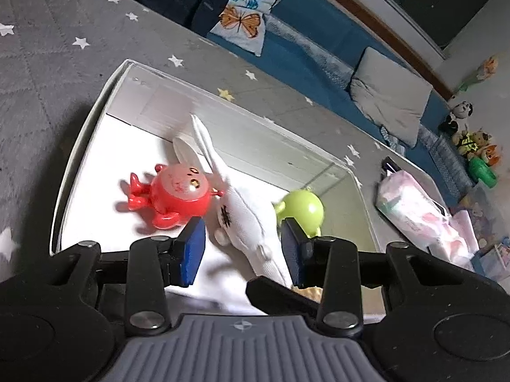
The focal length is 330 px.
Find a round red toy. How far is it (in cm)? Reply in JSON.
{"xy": [181, 192], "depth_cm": 23.9}
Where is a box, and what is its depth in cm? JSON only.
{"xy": [144, 107], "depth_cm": 29.7}
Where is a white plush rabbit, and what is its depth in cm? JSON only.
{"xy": [245, 216], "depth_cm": 26.4}
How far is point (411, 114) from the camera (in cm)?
200.2
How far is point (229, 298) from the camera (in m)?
0.249
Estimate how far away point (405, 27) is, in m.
2.433
